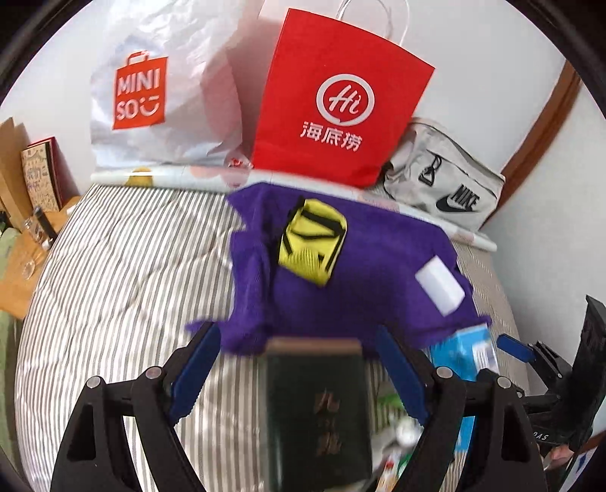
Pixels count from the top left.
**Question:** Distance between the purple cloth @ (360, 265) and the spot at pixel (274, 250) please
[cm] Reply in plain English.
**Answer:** They're about 12.0 centimeters apart.

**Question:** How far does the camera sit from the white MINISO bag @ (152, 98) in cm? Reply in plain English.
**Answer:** The depth is 18.1 centimeters.

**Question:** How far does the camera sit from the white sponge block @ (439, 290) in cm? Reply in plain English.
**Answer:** 29.3 centimeters.

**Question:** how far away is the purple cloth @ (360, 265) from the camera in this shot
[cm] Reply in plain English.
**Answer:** The purple cloth @ (360, 265) sits about 30.4 centimeters away.

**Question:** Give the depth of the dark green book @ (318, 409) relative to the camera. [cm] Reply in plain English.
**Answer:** About 13.7 centimeters.

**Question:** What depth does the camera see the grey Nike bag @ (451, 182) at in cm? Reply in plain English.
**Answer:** The depth is 36.2 centimeters.

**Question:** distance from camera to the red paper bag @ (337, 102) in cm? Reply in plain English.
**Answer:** The depth is 27.1 centimeters.

